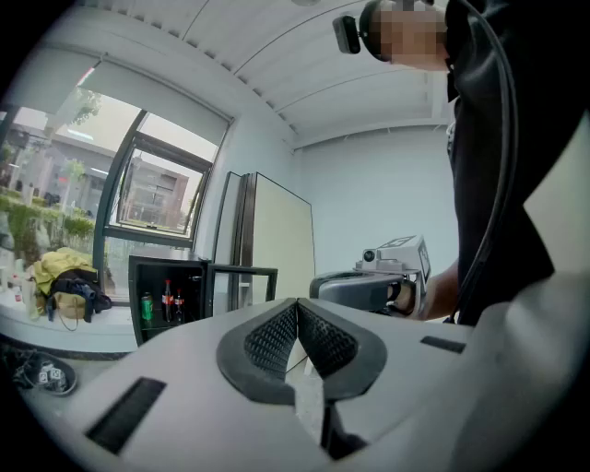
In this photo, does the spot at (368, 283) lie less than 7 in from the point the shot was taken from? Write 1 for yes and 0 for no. 1
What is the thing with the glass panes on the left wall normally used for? Letting in light and air
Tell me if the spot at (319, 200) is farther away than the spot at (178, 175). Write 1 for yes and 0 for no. 1
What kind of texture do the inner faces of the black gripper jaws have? They have a raised, grid-like texture.
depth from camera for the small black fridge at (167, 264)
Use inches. About 18.8 in.
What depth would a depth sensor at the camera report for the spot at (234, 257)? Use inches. 42.1 in, roughly.
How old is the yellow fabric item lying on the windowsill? I can't tell how old it is from the photo.
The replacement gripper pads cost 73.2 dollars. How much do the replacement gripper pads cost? The replacement gripper pads cost 73.2 dollars.
